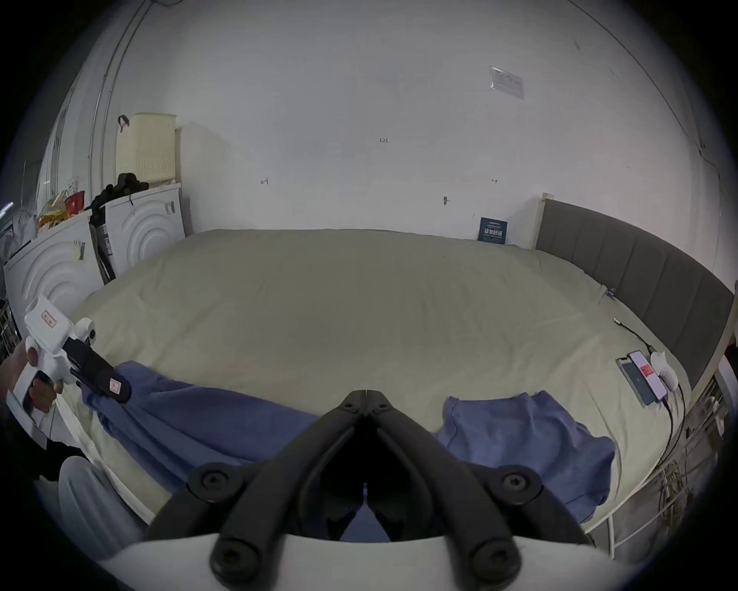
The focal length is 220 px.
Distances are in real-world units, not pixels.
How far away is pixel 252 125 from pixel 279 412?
4.437ft

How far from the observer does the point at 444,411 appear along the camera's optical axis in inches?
8.98

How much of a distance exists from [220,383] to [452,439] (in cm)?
29.5

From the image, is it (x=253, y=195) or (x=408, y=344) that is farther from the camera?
(x=253, y=195)

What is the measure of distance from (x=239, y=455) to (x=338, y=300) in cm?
32.2

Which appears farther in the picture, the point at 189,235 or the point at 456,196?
the point at 189,235

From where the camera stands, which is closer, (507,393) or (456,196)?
(507,393)

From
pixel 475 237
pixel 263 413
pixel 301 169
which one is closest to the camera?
pixel 263 413

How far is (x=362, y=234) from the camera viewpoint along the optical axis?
95.1cm

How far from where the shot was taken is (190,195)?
1023 mm

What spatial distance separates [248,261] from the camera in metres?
0.606

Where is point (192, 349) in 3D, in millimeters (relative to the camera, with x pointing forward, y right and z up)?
(275, -289, -87)

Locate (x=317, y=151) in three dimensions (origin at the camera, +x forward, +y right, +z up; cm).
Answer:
(92.8, -26.2, 73.1)

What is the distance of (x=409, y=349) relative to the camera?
0.320m

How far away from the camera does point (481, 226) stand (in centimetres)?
106.0

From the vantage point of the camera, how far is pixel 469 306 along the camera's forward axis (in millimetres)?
428

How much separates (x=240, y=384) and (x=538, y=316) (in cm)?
57.4

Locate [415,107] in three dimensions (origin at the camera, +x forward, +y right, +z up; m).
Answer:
(0.795, 0.228, 0.924)

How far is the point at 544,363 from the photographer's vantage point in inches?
11.07

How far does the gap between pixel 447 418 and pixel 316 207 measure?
3.633 feet

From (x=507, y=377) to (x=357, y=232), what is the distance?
2.895 feet

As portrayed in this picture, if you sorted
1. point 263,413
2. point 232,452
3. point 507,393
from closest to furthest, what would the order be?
point 232,452 < point 263,413 < point 507,393

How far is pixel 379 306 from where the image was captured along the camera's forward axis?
416 mm
